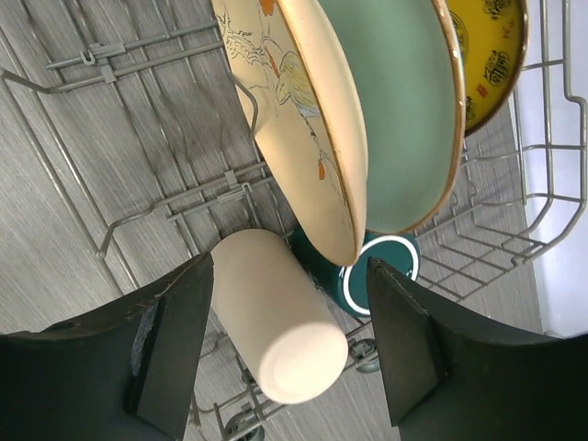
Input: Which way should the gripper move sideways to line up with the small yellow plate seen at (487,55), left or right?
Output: right
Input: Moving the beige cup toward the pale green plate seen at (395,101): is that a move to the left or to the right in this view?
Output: right
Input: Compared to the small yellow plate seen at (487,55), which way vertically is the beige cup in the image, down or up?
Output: down
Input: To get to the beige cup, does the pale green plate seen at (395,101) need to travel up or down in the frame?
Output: down
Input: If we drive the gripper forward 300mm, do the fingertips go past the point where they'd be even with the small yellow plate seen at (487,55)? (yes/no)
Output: yes
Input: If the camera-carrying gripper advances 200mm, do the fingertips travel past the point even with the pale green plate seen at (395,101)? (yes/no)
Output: yes
